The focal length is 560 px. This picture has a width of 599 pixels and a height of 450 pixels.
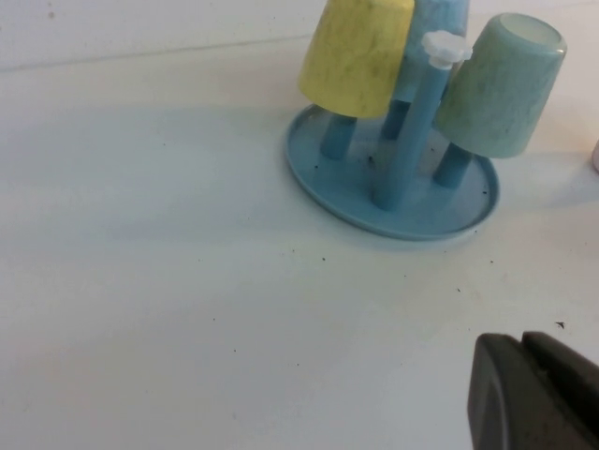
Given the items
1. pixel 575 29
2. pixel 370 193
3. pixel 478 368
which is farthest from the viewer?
pixel 575 29

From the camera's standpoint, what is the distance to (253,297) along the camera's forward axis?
37.4 centimetres

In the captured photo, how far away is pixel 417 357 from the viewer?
363mm

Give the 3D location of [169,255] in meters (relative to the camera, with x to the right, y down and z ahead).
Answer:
(-0.086, 0.016, 0.387)

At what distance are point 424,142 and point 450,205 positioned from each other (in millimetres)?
86

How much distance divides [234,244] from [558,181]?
1.051ft

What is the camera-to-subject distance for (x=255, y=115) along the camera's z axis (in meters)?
0.517

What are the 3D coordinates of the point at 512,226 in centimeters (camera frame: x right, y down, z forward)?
(18.1, -0.5, 47.5)

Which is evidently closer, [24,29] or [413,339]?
[413,339]

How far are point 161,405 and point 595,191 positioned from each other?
1.427ft

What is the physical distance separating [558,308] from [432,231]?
0.105m

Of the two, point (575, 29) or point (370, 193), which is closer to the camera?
point (370, 193)

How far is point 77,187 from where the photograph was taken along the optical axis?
0.419 m

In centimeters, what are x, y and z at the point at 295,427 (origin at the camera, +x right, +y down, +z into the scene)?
(0.0, 10.8, 31.5)

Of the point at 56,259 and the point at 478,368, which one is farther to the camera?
the point at 56,259

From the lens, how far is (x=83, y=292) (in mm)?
356

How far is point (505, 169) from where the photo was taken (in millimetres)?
530

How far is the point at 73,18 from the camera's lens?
50.7 cm

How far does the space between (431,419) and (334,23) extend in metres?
0.263

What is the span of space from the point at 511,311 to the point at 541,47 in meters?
0.181

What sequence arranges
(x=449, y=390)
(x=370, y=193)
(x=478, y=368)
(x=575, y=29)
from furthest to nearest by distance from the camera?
(x=575, y=29)
(x=370, y=193)
(x=449, y=390)
(x=478, y=368)

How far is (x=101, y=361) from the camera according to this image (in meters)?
0.324

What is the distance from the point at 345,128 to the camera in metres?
0.455
